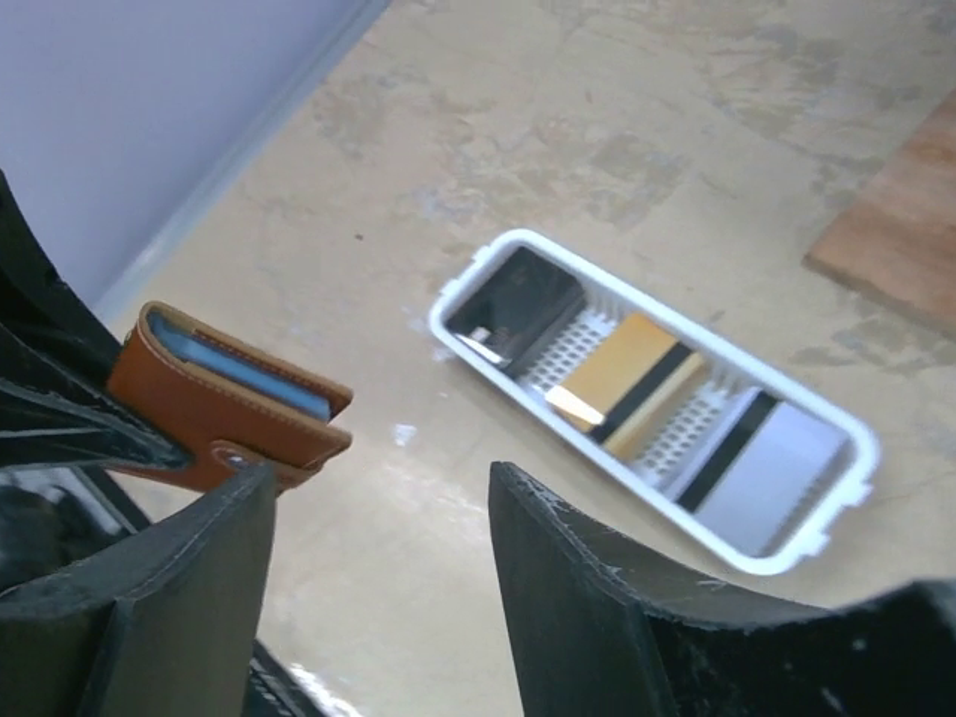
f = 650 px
After flipping this image so left swaps with right, is the white tray near <737, 372> on the right or left? left
Which half of the picture (right or left) would you mask so that the card holder near <241, 429> stays visible? right
